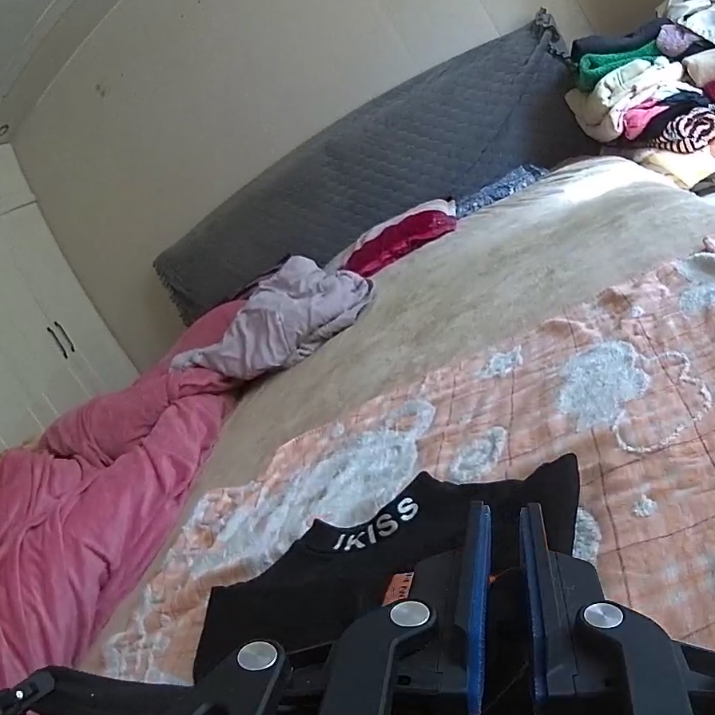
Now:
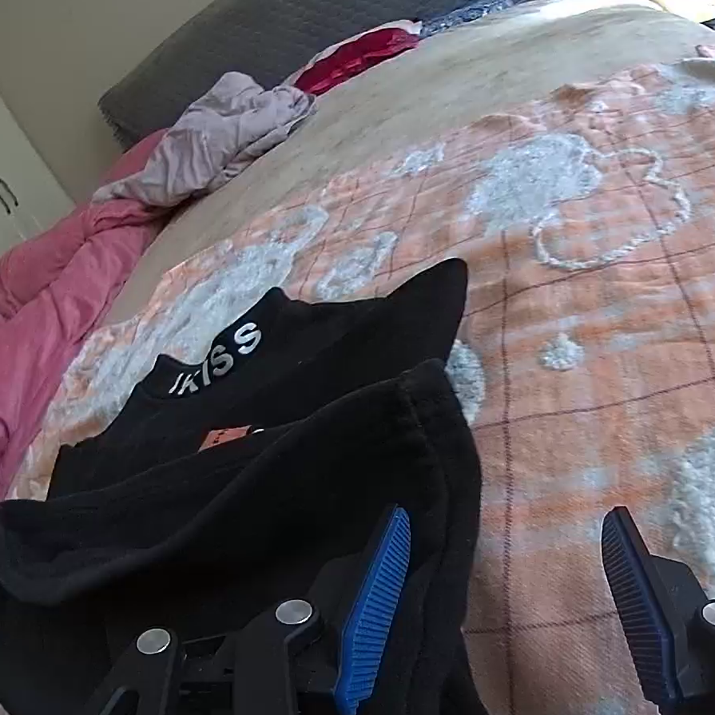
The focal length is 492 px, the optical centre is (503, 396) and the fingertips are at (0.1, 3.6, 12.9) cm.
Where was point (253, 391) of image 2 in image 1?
[422, 547]
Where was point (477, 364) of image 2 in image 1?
[592, 519]
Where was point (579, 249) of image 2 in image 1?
[644, 438]
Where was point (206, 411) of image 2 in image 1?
[376, 561]
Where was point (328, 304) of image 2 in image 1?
[471, 485]
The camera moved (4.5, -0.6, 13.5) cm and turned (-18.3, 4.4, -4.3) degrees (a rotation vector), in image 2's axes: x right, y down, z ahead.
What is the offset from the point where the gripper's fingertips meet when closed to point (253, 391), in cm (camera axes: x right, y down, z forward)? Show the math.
Match in image 1: (422, 547)
Lens distortion: too large to triangulate
Depth ≈ 25.3 cm
Right of the camera ≈ -14.2 cm
Down from the camera ≈ -0.2 cm
Offset = (right, down, depth) - fingertips = (-14.2, -0.2, 25.3) - (0.1, 3.6, 12.9) = (-14.3, -3.8, 12.4) cm
Between the fingers? no
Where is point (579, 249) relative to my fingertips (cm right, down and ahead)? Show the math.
Match in image 1: (644, 438)
Lens distortion: too large to triangulate
Depth ≈ 23.4 cm
Right of the camera ≈ 3.8 cm
Down from the camera ≈ -7.3 cm
Offset = (right, down, depth) - fingertips = (3.8, -7.3, 23.4) - (0.1, 3.6, 12.9) = (3.7, -10.9, 10.5) cm
Between the fingers? no
